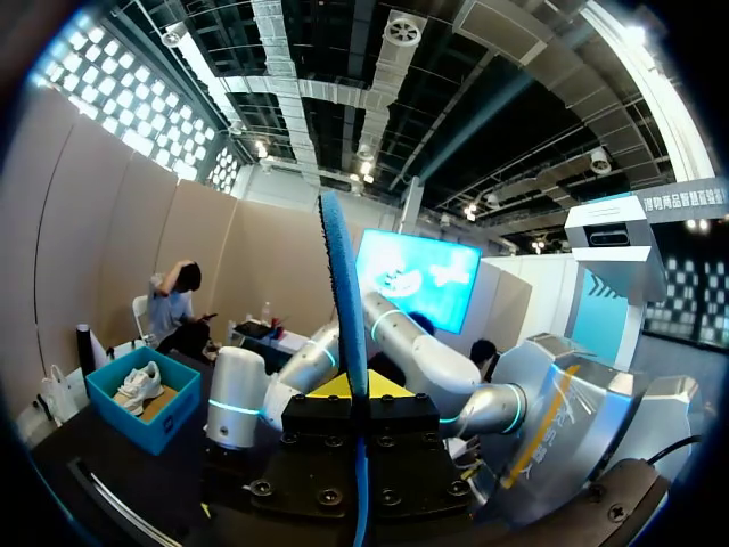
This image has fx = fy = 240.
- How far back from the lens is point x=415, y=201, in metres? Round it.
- 6.22 m
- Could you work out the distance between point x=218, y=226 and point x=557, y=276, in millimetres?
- 4145 mm
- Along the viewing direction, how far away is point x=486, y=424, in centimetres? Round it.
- 38 cm
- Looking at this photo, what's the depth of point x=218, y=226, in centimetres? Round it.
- 236 cm
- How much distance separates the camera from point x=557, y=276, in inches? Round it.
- 91 in
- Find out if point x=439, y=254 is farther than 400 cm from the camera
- no
